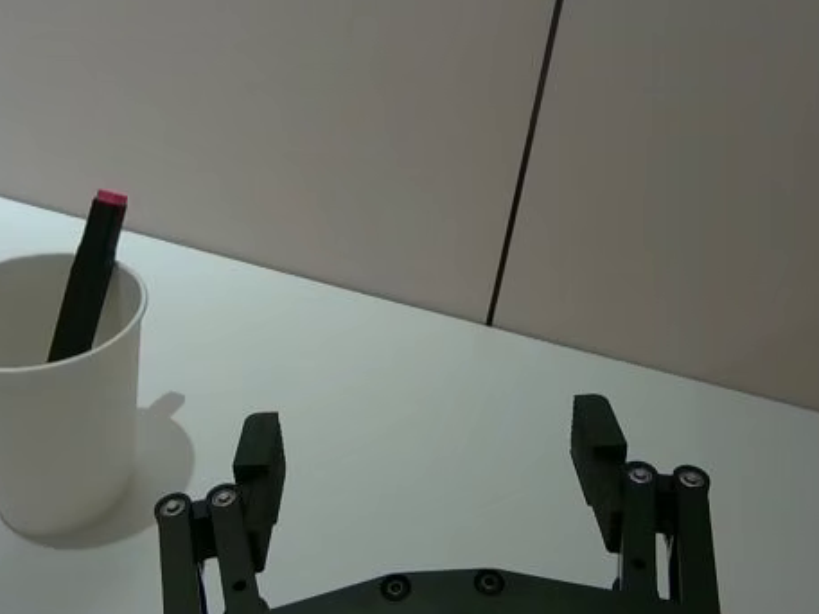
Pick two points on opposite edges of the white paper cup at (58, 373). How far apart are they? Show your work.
Actual size ≈ 12.7 cm
Endpoints: (6, 260), (117, 498)
Apparent size = √((117 − 6)² + (498 − 260)²) = 263 px
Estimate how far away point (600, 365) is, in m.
0.506
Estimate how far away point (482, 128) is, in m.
0.460
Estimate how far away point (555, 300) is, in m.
0.504
